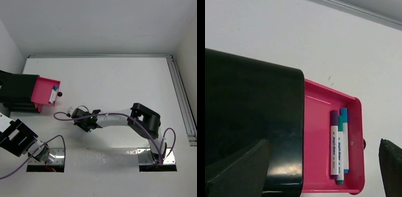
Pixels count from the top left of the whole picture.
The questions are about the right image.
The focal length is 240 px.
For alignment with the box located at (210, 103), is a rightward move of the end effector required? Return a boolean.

False

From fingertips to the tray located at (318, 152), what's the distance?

251 mm

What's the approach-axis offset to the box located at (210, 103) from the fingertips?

105 mm

